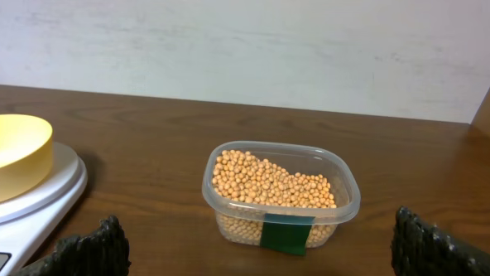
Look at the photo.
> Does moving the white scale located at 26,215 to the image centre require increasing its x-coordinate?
yes
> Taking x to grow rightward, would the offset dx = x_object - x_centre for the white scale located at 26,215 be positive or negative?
negative
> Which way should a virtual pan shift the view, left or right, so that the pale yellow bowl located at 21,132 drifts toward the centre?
left
